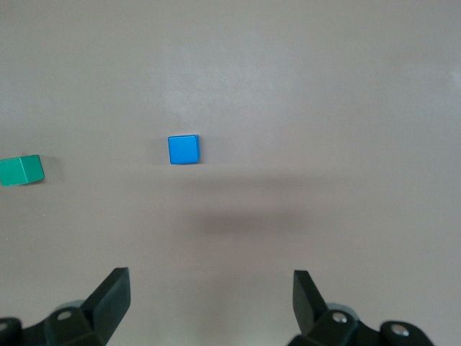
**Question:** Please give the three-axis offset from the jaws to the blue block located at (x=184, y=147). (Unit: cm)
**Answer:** 7.1 left, 6.8 up and 34.7 forward

